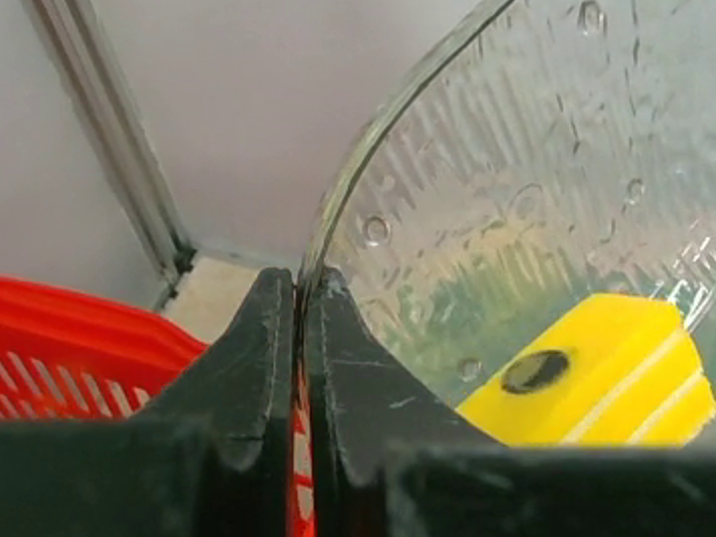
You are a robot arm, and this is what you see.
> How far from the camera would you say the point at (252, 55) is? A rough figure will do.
0.51 m
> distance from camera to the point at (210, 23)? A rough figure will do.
0.50 m
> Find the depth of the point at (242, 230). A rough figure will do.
0.68 m
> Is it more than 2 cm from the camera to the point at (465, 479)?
yes
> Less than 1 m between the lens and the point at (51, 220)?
yes
